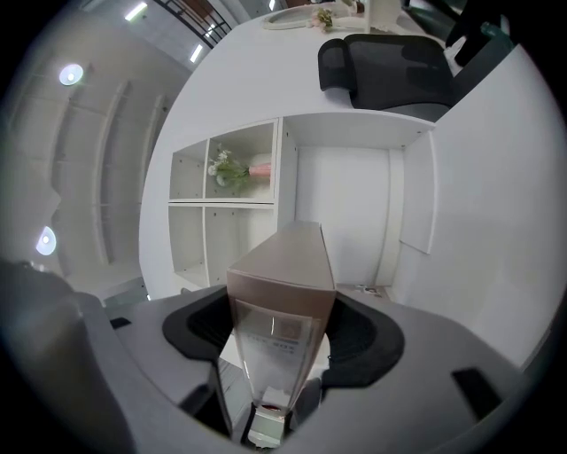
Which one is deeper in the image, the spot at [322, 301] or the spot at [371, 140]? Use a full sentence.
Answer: Comparing the spot at [322, 301] and the spot at [371, 140], the more distant object is the spot at [371, 140].
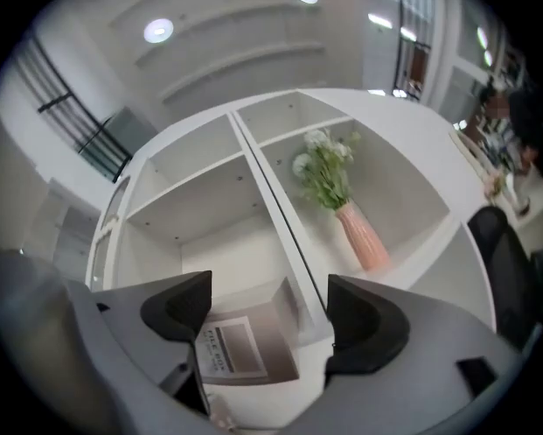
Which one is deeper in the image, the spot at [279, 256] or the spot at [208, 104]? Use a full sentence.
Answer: Comparing the spot at [279, 256] and the spot at [208, 104], the more distant object is the spot at [208, 104].
